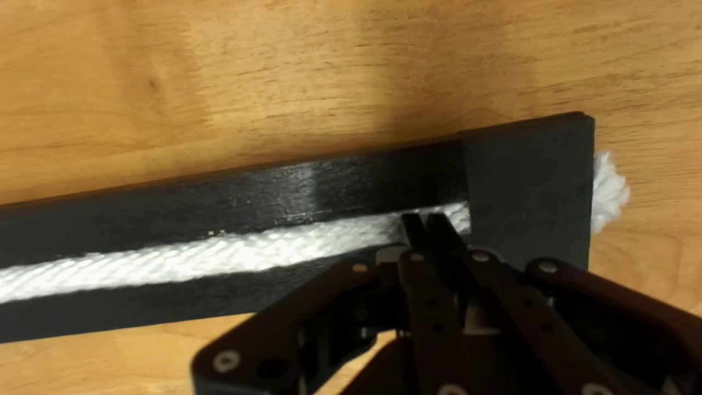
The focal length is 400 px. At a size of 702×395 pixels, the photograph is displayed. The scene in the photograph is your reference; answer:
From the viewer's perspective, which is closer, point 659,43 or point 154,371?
point 659,43

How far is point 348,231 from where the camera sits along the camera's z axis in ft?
0.567

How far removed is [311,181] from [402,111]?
0.071m

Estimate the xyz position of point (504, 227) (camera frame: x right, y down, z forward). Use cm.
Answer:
(6.3, 1.2, 16.8)

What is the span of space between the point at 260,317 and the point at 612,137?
19.7 cm

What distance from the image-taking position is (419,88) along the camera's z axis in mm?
204

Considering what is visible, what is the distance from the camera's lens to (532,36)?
7.60 inches

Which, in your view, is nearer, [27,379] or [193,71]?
[193,71]

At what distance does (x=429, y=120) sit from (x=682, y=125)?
0.125 m

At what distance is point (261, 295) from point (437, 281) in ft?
0.335

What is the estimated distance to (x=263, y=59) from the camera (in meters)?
0.206

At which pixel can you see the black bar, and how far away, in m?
(110, 222), 0.180 m

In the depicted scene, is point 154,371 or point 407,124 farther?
point 154,371

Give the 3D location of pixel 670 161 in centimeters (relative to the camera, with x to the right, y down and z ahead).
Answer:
(16.2, -2.0, 20.6)

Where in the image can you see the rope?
[192, 259]

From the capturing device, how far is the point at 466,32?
7.67 inches

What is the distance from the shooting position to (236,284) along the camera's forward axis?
184 mm

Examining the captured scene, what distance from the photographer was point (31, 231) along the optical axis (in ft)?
0.604

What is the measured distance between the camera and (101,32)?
207mm
